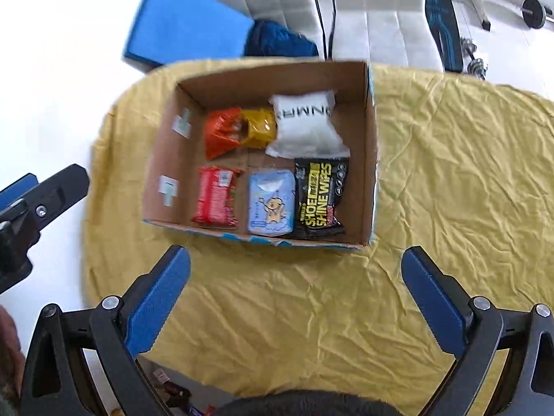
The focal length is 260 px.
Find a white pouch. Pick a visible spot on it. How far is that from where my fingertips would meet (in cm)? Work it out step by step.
Where the fingertips would meet: pixel (297, 245), depth ~ 12.9 cm
White pouch: pixel (307, 128), depth ~ 36.3 cm
Forward = object depth - fingertip depth = 36.3 - 12.9 = 23.4 cm
Right of the fingertips ~ 1.6 cm
Down from the fingertips ~ -10.4 cm
Total distance = sqrt(forward**2 + right**2 + down**2) = sqrt(23.4**2 + 1.6**2 + (-10.4)**2) = 25.7 cm
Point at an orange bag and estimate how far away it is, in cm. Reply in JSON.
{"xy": [222, 132], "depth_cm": 40.9}
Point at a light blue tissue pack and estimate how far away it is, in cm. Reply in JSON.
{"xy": [271, 204], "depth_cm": 37.6}
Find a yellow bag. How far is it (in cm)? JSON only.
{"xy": [260, 128], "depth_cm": 39.9}
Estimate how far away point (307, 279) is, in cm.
36.7
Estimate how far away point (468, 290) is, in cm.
30.4
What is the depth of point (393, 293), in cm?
33.1
